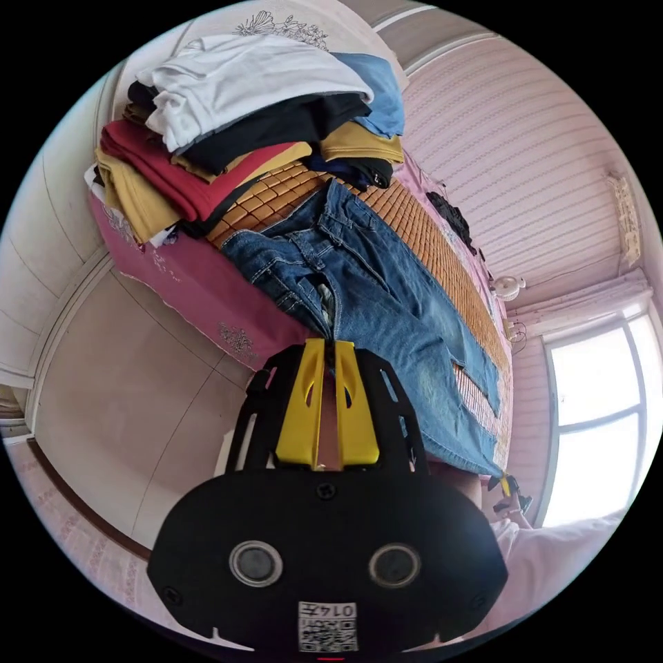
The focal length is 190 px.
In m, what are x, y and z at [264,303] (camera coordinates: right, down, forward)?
(-0.101, -0.051, 0.271)

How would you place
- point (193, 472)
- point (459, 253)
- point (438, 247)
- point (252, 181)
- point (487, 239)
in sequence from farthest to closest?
1. point (487, 239)
2. point (459, 253)
3. point (438, 247)
4. point (193, 472)
5. point (252, 181)

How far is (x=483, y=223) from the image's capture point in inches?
60.45

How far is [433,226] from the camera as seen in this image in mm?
804

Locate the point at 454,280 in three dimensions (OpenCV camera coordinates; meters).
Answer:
(0.557, -0.269, 0.771)

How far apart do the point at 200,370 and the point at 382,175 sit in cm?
92.7

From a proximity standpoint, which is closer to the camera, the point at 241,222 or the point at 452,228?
the point at 241,222

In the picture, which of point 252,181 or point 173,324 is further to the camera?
point 173,324

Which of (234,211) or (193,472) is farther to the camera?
(193,472)

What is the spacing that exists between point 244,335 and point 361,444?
33.7 centimetres

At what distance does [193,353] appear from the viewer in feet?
2.171

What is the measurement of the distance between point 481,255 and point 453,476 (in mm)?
2007

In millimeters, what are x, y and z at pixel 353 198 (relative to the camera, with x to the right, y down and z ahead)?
(49, -342, 403)

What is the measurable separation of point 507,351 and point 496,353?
654 millimetres

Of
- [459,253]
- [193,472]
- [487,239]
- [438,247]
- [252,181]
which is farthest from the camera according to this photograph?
[487,239]

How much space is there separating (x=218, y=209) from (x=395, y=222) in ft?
1.770

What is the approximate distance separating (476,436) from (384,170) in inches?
36.85

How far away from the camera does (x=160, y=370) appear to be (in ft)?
1.875

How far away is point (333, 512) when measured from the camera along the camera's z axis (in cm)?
4.0

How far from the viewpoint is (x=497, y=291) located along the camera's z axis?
1317 mm

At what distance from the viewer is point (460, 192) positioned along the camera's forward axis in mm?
1413

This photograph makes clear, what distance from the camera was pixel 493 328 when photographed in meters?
1.103

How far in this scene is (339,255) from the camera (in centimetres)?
33.2
